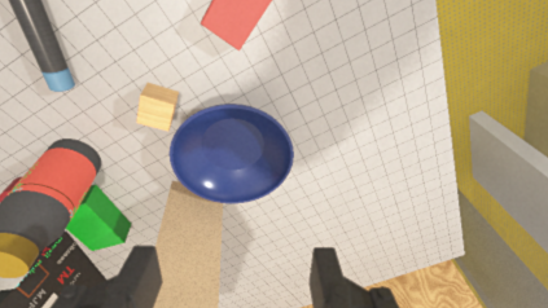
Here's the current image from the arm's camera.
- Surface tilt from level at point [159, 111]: 0 deg
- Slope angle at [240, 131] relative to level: 0 deg
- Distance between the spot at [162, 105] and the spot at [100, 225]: 151 mm
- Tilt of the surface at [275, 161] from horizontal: 41 deg
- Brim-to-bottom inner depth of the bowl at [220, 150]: 22 mm
